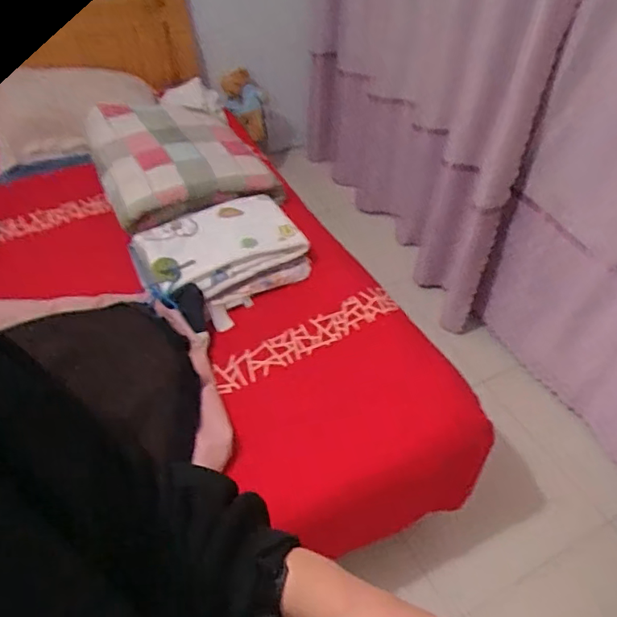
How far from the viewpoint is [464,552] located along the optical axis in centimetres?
169.2

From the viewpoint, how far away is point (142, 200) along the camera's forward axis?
1715mm

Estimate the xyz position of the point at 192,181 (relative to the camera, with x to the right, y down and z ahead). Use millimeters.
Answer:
(-374, -410, 1759)

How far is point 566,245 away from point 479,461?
0.80 metres

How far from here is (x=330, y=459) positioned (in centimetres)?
142.8

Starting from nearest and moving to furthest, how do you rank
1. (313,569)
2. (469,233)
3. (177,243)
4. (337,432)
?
(313,569)
(337,432)
(177,243)
(469,233)

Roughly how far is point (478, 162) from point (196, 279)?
3.612 feet

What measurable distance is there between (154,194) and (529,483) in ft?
4.90

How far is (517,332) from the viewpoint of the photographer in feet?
6.87

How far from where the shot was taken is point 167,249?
1558 mm

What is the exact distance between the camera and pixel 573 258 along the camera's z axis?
5.780 ft

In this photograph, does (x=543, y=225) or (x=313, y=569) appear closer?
(x=313, y=569)

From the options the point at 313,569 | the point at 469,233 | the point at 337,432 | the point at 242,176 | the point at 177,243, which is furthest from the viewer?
the point at 469,233

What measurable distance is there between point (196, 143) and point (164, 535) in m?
1.48

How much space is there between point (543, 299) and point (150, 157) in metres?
1.42

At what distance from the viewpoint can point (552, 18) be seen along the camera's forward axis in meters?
1.54

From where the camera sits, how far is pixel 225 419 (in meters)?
1.42

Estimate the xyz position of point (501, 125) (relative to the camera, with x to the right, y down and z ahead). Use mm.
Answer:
(641, -608, 1806)

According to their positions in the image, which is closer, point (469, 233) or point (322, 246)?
point (322, 246)

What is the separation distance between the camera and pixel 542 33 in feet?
5.15

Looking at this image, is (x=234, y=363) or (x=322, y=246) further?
(x=322, y=246)

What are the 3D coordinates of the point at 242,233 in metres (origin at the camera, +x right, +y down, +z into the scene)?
(-0.195, -0.221, 1.614)

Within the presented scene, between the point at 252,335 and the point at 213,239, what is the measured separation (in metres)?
0.30
